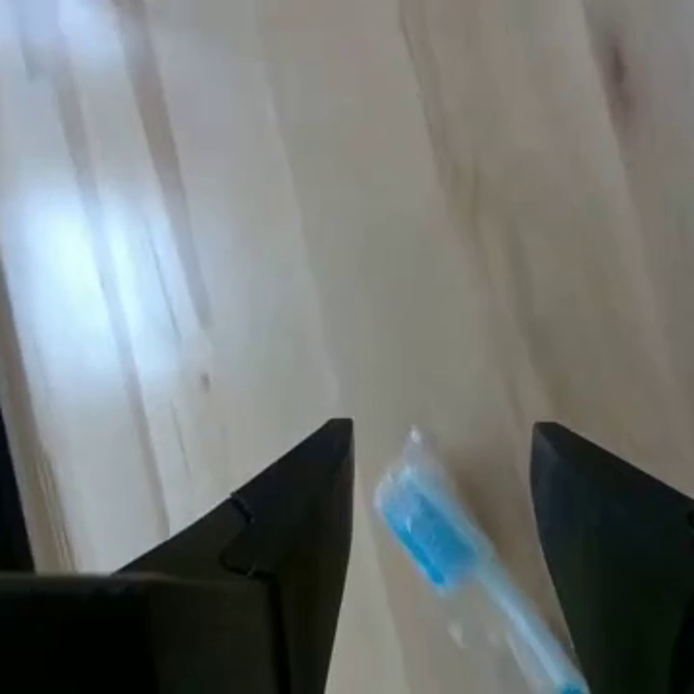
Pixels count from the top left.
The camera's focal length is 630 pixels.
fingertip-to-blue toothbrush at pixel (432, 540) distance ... 6 cm
